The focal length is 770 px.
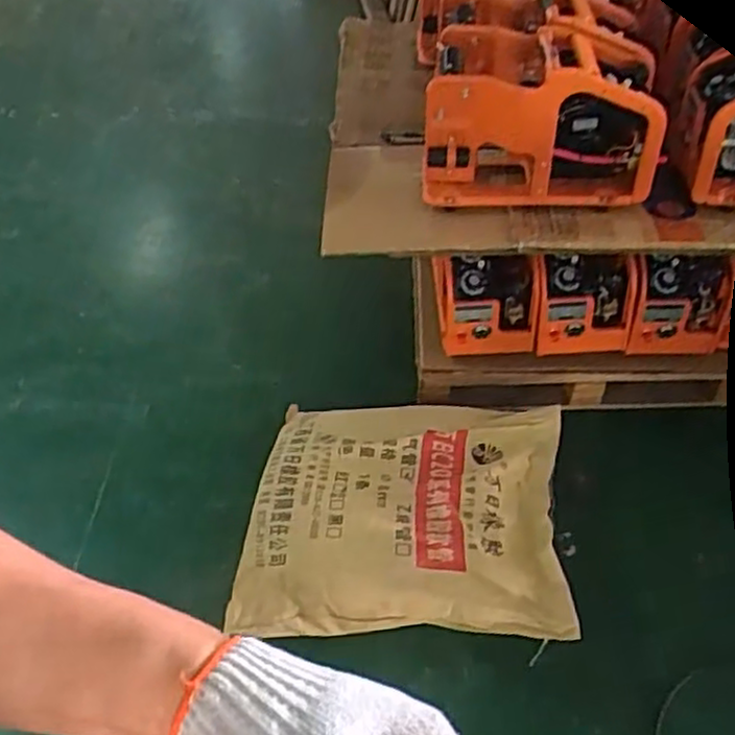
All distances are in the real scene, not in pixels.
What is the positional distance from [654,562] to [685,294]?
1.775 ft

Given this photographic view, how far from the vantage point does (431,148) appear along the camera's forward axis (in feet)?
5.093

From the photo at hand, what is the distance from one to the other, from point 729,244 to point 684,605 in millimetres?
675

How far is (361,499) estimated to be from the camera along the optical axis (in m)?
1.446

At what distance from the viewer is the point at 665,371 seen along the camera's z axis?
166.9 cm

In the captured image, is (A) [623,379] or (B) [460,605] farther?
(A) [623,379]

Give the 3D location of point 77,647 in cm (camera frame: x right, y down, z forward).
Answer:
(-11.2, 10.9, 29.8)

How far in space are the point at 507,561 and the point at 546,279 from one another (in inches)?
22.83

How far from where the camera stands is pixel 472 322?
1623mm

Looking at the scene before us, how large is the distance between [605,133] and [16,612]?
4.600 feet

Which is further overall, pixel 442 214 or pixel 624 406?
pixel 624 406

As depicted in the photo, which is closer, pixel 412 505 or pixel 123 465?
pixel 412 505

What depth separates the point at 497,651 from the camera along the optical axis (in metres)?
1.429

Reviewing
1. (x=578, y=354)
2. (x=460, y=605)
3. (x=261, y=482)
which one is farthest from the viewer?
(x=578, y=354)

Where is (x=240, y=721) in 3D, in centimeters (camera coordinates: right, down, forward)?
(-4.6, 12.9, 28.0)

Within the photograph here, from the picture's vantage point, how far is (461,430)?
1543 millimetres

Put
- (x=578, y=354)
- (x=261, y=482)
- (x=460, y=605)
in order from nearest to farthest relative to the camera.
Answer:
(x=460, y=605), (x=261, y=482), (x=578, y=354)

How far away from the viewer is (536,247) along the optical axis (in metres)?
1.490

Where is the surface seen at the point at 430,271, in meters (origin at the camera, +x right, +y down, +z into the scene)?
(0.134, -0.203, 1.633)

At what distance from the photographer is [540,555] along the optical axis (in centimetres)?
134.1

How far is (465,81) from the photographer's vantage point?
1.403 meters

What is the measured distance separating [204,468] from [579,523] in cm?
82.0

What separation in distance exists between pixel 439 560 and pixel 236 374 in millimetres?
822
